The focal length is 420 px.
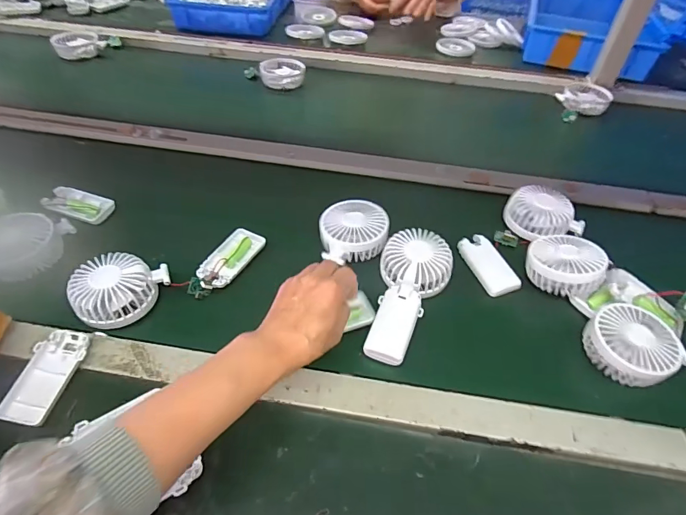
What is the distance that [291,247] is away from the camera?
653mm

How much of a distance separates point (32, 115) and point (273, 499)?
2.434 ft

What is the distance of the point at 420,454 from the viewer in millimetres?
389

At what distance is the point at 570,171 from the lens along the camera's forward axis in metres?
0.892

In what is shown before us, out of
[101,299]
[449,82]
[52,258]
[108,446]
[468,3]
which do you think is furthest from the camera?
[468,3]

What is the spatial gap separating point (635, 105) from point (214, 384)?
103.6 cm

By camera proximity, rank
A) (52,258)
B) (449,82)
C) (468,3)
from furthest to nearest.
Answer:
(468,3) > (449,82) > (52,258)

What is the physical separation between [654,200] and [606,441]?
1.398ft

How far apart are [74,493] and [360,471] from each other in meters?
0.229

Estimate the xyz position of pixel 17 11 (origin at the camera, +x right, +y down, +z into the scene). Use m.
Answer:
(-0.774, -0.584, 1.032)

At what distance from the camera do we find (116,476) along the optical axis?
249 millimetres

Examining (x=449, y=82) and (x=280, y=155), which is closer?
(x=280, y=155)

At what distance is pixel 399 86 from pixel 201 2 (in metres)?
0.516

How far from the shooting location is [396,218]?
70.7 cm

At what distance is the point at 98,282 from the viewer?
465mm

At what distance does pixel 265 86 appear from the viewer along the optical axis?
2.958ft

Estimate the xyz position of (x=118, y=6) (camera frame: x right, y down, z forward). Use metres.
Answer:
(-0.562, -0.629, 1.084)

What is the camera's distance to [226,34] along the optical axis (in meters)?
0.999

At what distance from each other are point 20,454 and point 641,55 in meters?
1.169

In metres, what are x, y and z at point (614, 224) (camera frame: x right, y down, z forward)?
(0.430, -0.052, 0.660)

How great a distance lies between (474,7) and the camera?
236.1 cm

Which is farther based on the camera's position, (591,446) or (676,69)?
(676,69)
